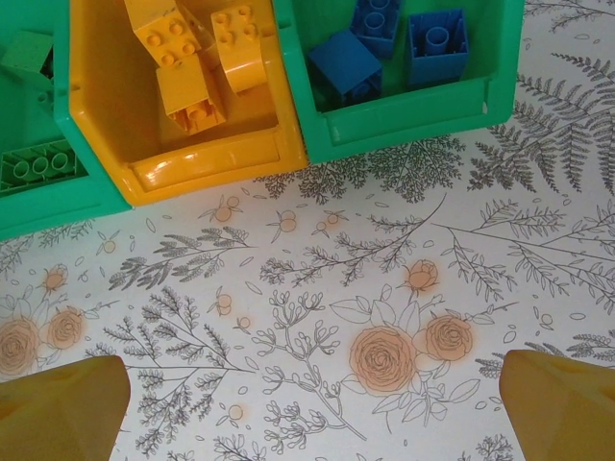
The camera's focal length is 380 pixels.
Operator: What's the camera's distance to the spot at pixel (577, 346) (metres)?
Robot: 0.210 metres, roughly.
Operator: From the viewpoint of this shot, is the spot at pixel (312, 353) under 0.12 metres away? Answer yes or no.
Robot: No.
